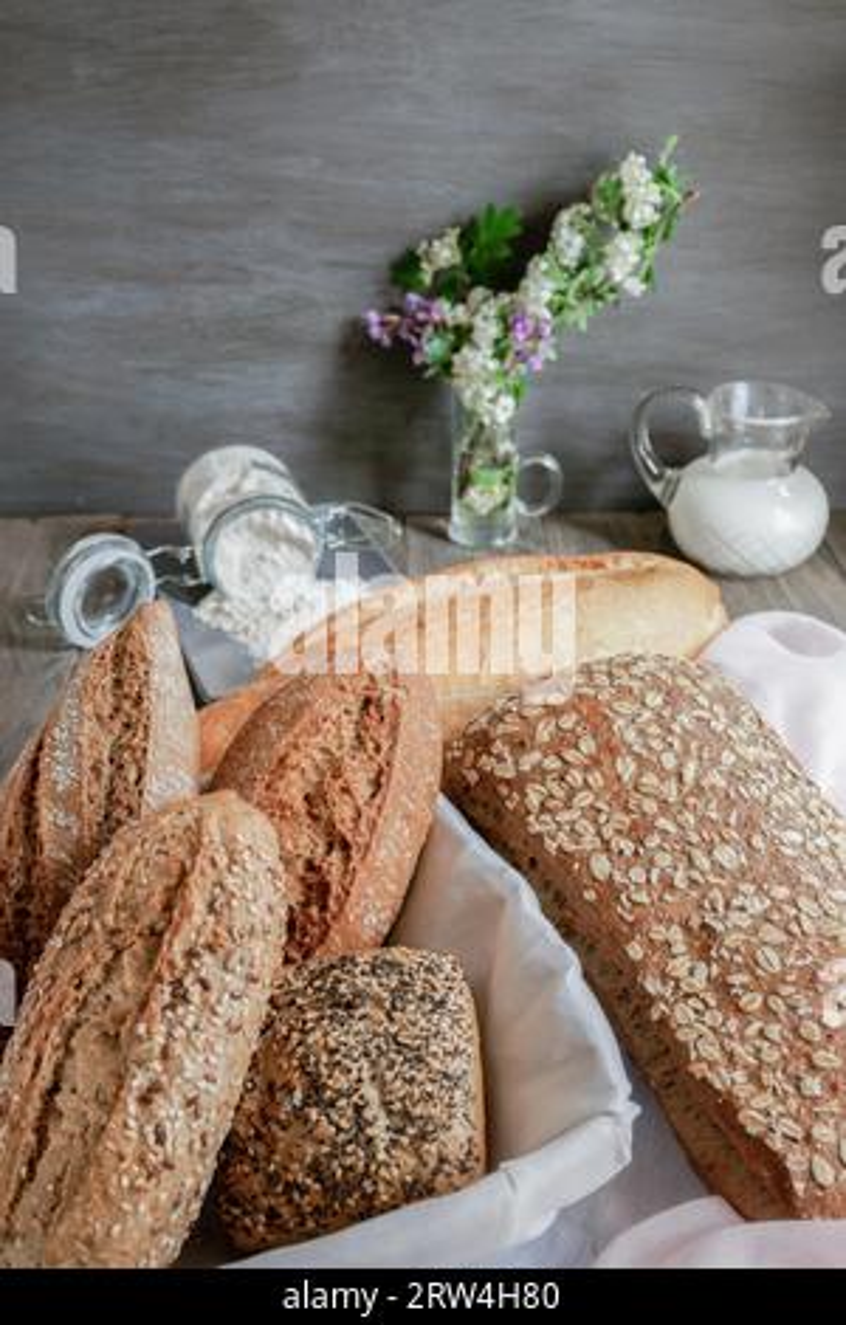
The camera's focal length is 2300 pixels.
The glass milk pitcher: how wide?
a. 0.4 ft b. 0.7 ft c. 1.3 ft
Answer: a
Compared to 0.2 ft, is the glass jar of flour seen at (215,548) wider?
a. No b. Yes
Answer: b
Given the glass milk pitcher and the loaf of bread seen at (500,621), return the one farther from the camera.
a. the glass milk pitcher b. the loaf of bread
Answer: a
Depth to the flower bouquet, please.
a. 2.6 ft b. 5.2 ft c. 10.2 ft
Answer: b
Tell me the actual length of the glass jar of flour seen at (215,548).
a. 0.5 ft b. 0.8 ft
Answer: b
